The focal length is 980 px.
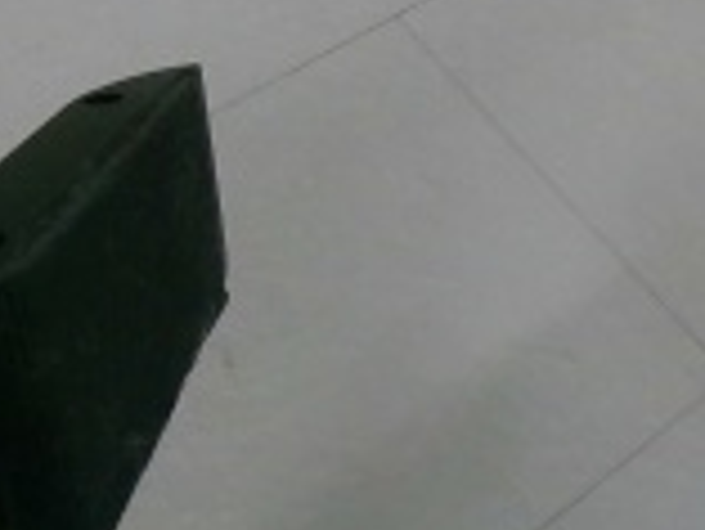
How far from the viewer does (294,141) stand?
175 mm

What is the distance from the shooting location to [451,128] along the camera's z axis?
0.570 ft

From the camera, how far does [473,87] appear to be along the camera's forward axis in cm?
17.7

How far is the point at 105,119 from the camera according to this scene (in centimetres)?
9.4

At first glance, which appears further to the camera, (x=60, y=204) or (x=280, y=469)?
(x=280, y=469)

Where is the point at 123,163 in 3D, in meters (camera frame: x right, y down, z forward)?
(-0.019, -0.009, 0.088)

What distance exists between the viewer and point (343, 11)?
18.8 cm

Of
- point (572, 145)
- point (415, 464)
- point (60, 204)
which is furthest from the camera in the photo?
point (572, 145)

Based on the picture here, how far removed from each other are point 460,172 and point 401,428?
1.84 inches

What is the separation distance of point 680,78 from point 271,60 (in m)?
0.076

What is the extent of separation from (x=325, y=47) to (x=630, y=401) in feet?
0.284

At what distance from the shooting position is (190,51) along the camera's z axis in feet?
0.609

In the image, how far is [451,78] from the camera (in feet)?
0.586

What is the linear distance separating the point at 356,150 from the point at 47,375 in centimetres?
10.2

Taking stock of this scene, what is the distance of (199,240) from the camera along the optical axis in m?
0.104

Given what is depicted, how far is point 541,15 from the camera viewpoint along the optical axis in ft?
0.604

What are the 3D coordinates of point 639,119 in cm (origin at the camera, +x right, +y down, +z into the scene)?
(5.2, -2.7, 17.1)

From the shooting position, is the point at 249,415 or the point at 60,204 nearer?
the point at 60,204

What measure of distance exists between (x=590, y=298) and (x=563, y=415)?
21 mm

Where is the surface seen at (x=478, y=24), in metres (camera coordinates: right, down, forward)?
(0.024, -0.046, 0.184)

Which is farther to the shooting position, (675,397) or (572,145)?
(572,145)

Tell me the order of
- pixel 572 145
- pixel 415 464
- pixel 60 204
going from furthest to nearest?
pixel 572 145 → pixel 415 464 → pixel 60 204

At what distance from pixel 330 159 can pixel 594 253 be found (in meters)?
0.049
